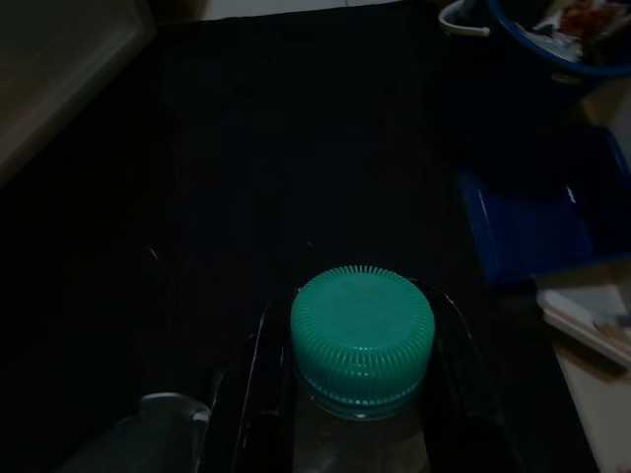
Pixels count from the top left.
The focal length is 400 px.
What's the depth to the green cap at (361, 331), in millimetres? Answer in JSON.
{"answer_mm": 68}
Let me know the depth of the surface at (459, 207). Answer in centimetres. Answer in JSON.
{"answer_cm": 76.1}
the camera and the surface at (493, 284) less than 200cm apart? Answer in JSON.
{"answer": true}
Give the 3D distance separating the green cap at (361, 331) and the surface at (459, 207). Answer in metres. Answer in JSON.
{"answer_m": 0.746}
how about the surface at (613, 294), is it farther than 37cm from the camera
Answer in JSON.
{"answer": true}
